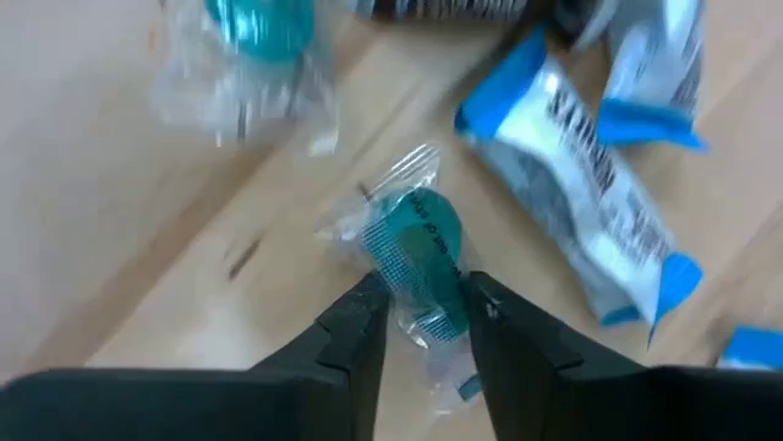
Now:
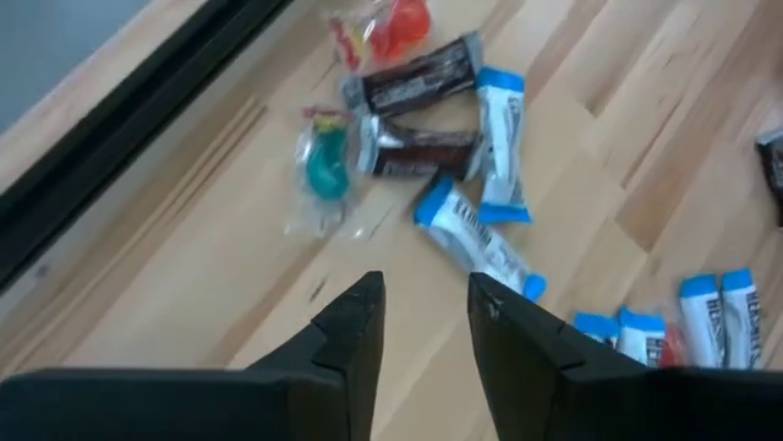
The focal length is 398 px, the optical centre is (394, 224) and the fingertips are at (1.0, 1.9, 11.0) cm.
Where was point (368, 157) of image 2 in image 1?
out of view
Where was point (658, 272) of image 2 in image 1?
out of view
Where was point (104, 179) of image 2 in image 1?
out of view
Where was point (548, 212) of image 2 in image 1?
[730, 129]
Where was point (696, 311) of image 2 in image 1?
out of view
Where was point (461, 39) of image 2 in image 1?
out of view
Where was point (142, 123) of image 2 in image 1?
out of view
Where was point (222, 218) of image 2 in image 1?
out of view
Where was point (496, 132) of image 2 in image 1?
out of view
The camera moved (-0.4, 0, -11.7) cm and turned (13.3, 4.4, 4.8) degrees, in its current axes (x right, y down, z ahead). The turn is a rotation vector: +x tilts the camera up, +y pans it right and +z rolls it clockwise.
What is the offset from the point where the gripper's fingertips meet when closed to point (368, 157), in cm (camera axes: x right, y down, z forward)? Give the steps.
Same point in image 1: out of view, so can't triangulate
Depth by eye ≈ 20.8 cm
Right of the camera = (x - centre x) * depth / focal length = (368 - 394) * 20.8 / 398 = -1.4 cm
Down from the camera = (y - centre y) * depth / focal length = (157 - 224) * 20.8 / 398 = -3.5 cm
Offset = (right, down, depth) - fingertips = (-1.4, -3.5, 20.8) - (1.0, 1.9, 11.0) = (-2.4, -5.4, 9.8) cm
Between the fingers? no
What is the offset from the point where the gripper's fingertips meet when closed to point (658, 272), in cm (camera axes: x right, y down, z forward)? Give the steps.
Same point in image 1: out of view, so can't triangulate
Depth by eye ≈ 27.6 cm
Right of the camera ≈ 18.6 cm
Down from the camera ≈ 3.4 cm
Offset = (right, down, depth) - fingertips = (18.6, 3.4, 27.6) - (1.0, 1.9, 11.0) = (17.6, 1.5, 16.6) cm
Between the fingers? no
